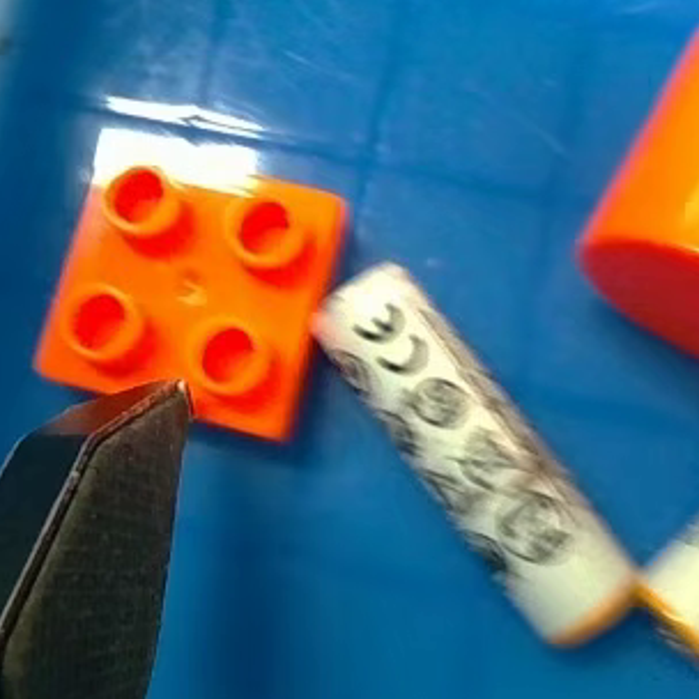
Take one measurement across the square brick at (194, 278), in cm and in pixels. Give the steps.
True size ~ 3.2 cm
Endpoints: (71, 244), (317, 312)
Size in the image = sqrt((317 - 71)**2 + (312 - 244)**2) = 255 px
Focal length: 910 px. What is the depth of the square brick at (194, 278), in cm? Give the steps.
Distance from the camera = focal length * true size / size in the image = 910 * 3.2 / 255 = 11.4 cm
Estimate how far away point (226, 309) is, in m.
0.113
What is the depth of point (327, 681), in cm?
11.1
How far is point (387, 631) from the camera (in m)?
0.113
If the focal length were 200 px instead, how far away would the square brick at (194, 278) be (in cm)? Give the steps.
Distance from the camera = focal length * true size / size in the image = 200 * 3.2 / 255 = 2.5 cm
